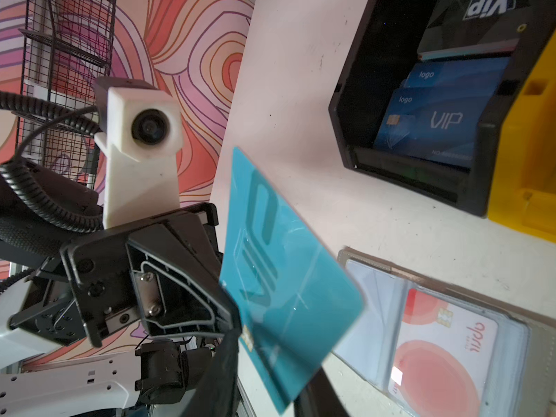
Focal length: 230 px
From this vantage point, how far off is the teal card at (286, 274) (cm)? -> 7.5
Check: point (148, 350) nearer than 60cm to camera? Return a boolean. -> True
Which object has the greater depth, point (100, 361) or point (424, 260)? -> point (100, 361)
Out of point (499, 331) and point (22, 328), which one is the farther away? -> point (22, 328)
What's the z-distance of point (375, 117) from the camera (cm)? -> 22.9
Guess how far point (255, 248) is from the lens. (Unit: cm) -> 8.4
